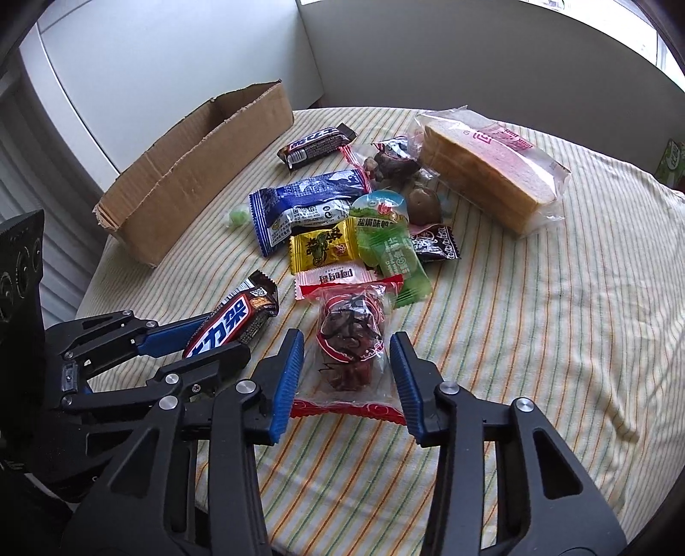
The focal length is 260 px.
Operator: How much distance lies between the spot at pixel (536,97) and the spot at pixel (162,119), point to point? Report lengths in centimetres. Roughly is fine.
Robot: roughly 81cm
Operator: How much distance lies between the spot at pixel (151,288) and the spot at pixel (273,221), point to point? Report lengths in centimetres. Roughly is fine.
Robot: roughly 14cm
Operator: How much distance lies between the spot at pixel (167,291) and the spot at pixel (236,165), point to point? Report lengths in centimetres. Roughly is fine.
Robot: roughly 15cm
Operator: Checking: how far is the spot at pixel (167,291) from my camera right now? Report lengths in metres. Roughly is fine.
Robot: roughly 0.19m
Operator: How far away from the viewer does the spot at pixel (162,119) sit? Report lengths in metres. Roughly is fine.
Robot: roughly 0.31m
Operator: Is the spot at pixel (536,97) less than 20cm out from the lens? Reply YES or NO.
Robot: NO
